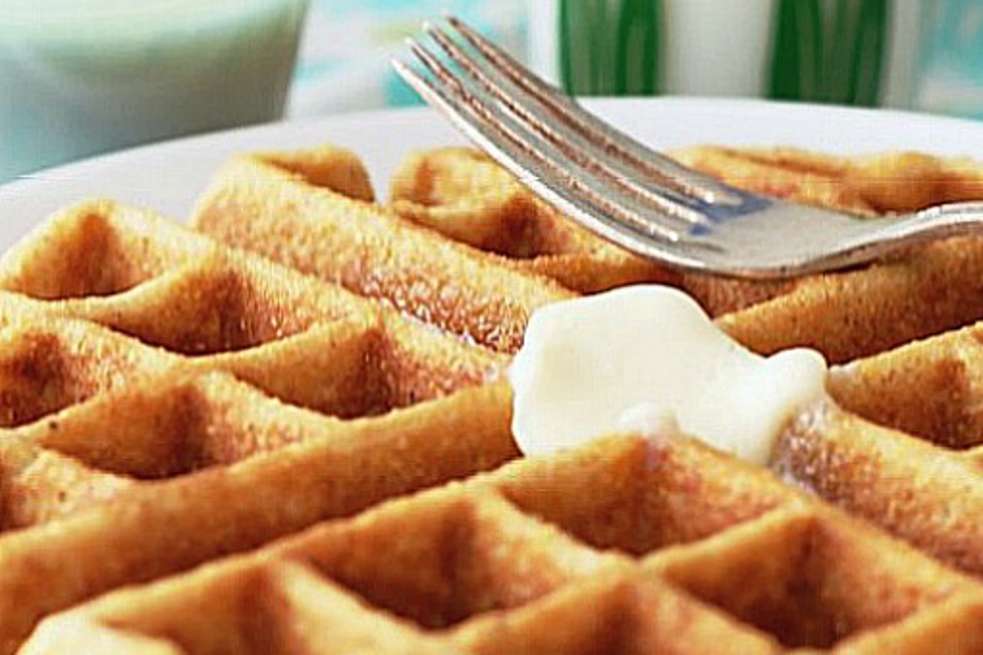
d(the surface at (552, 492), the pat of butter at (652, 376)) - 2.4 centimeters.
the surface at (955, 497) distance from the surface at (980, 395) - 2.9 centimeters.
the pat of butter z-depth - 51.8 centimeters.
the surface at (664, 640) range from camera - 47.8 centimeters.
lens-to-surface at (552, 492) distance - 50.1 centimeters.
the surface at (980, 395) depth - 52.9 centimeters.
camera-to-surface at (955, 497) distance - 50.3 centimeters.
